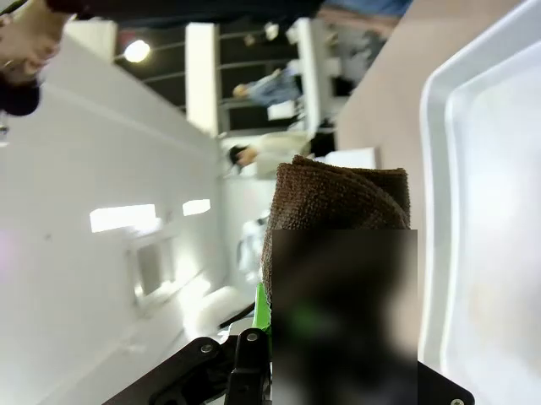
Q1. More than 140 millimetres between the camera and the spot at pixel (x=478, y=181)? (Y/N)
A1. Y

Q2. Is the spot at pixel (x=534, y=255) in excess of 400 millimetres from the lens? (Y/N)
A2. N

Q3. What's the depth to the spot at pixel (x=118, y=363) in mm?
A3. 2149 millimetres

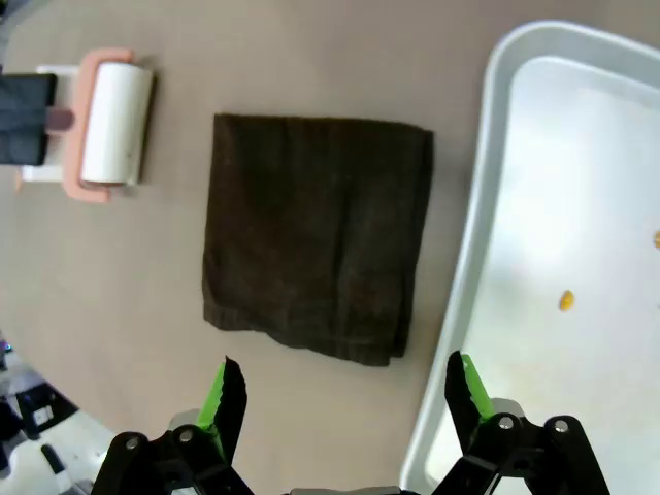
Q4. More than 100 millimetres between the camera and the spot at pixel (x=391, y=136)? (Y/N)
A4. Y

Q5. Is the spot at pixel (x=264, y=314) in excess of 500 millimetres from the lens? (Y/N)
A5. N

Q6. What's the depth to the spot at pixel (x=296, y=362) in mm?
A6. 280 millimetres

